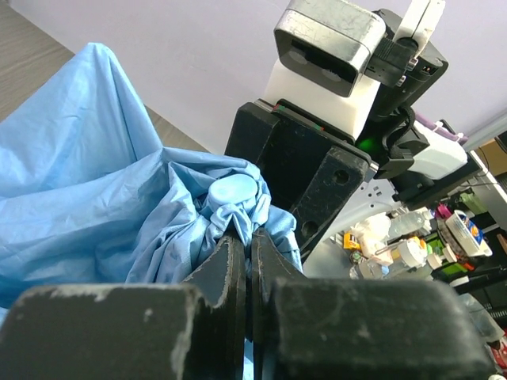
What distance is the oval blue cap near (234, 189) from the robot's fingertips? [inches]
0.9 in
